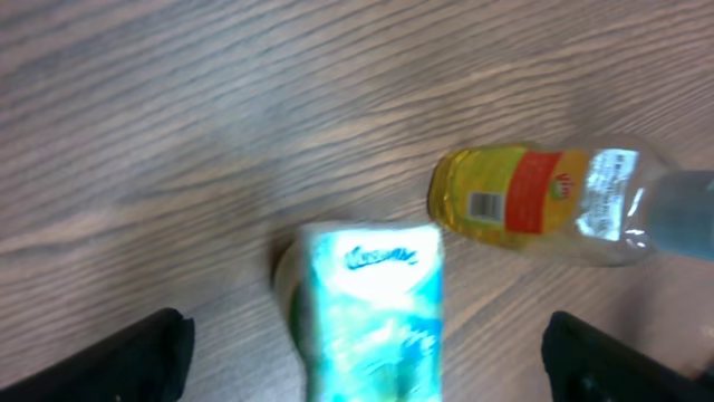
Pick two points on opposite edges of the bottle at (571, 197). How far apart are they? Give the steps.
Real size ≈ 5.3 cm
Endpoints: (571, 142), (571, 257)
Size in the image = 257 − 142 = 115 px
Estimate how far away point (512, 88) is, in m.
0.274
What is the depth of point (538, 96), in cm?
28.3
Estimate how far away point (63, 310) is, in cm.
19.2
